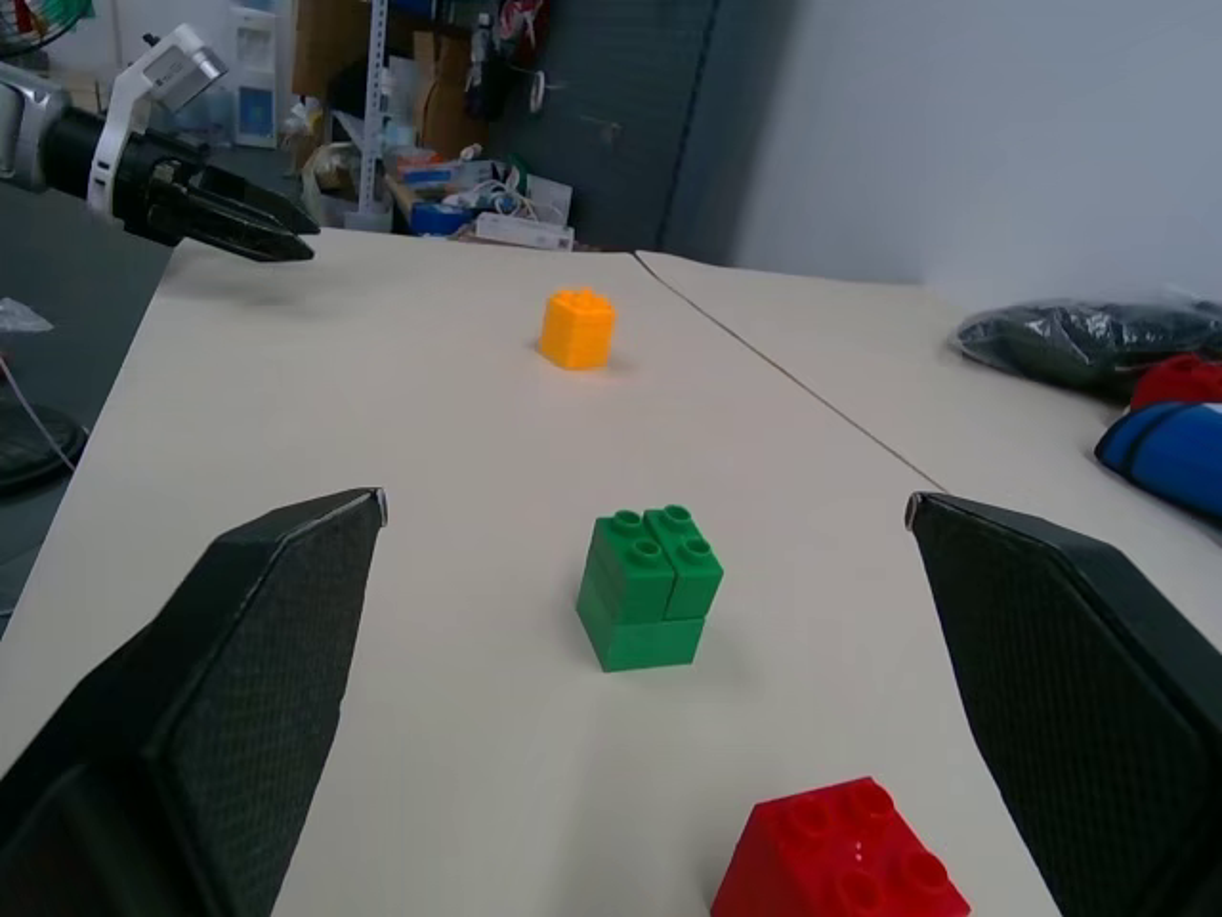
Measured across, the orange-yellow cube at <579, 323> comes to 0.040 meters.
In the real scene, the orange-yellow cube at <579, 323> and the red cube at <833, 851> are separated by 0.334 meters, point to point.
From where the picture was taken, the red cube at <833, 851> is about 0.145 meters away.
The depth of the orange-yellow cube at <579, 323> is 0.436 meters.
